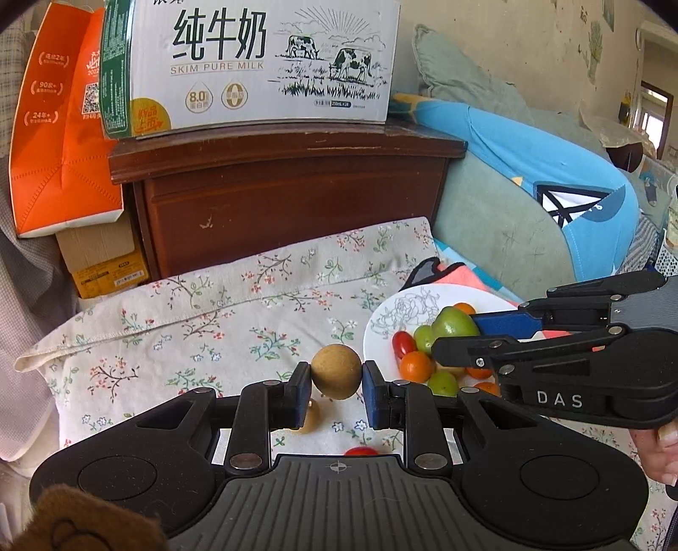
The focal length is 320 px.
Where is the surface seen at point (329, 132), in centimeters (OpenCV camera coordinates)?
(-1.2, -17.6, 31.6)

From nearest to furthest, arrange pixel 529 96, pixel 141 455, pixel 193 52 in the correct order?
pixel 141 455
pixel 193 52
pixel 529 96

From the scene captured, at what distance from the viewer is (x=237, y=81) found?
0.282 m

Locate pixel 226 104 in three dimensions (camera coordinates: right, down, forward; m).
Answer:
(-0.128, -0.210, 0.292)

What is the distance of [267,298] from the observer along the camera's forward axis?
35.5 centimetres

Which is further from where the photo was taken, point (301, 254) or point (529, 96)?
point (529, 96)

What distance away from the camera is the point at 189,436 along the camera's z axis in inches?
2.55

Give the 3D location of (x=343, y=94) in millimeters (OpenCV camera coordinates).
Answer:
(4, -261, 357)

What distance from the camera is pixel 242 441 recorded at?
0.221ft

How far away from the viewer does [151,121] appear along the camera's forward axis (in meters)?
0.256

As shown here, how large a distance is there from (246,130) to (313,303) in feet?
0.671

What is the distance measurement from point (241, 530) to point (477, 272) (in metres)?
0.490

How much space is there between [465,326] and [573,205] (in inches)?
11.47

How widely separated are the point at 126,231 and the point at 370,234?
34.7cm

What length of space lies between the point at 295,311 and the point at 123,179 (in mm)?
227

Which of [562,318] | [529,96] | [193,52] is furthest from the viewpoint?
[529,96]

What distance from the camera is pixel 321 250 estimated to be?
1.259ft

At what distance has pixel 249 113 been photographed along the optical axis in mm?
313

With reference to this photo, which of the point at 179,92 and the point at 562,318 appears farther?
the point at 179,92

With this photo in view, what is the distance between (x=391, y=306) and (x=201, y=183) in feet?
0.786

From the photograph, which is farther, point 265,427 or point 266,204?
point 266,204

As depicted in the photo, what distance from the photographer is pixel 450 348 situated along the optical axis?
173mm

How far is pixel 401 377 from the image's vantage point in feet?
0.859
